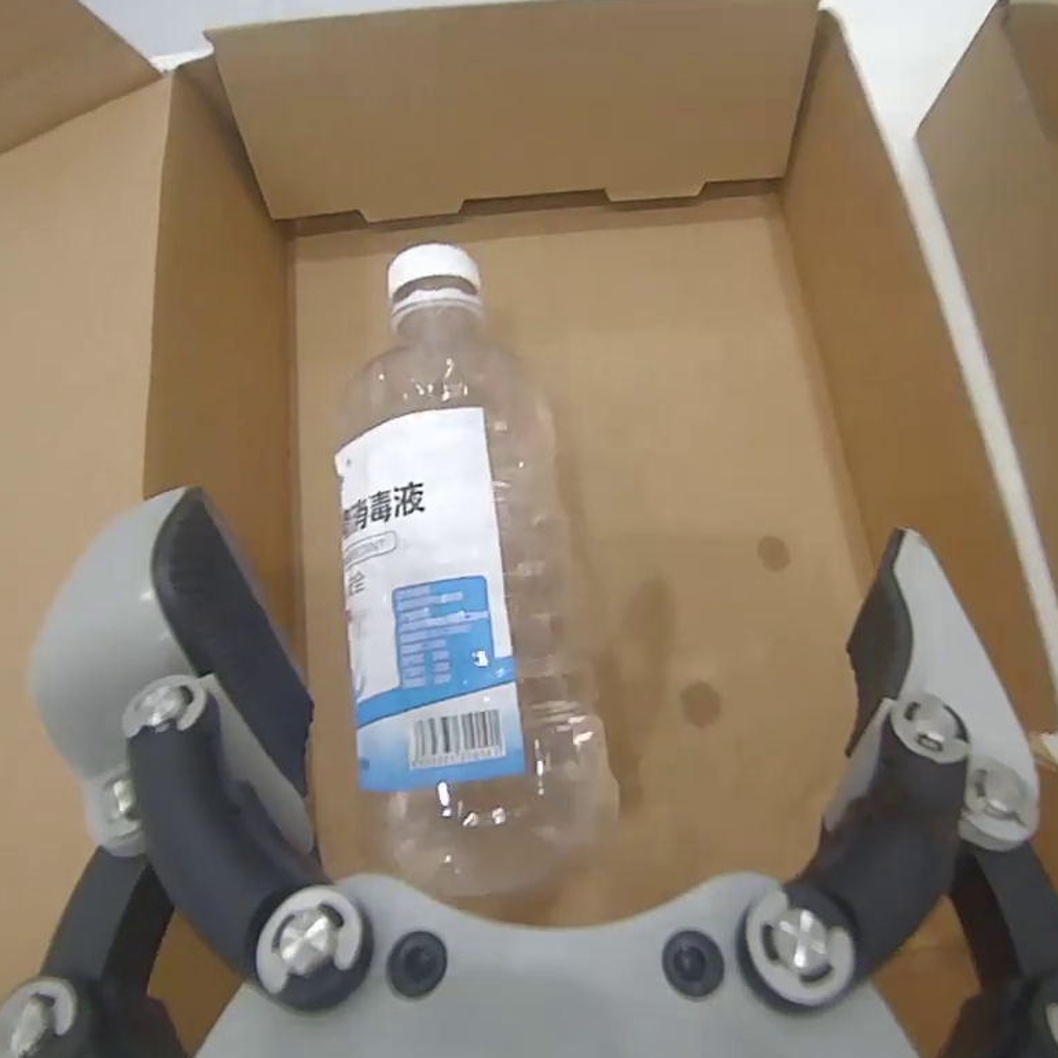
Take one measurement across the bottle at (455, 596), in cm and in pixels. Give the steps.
Actual span: about 18.1 cm
Edges: (396, 257), (507, 891)
Span in the image = sqrt((507 - 396)^2 + (891 - 257)^2) = 644 px
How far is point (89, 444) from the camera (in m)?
0.175
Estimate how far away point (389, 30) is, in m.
0.205
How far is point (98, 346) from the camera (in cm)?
18.3
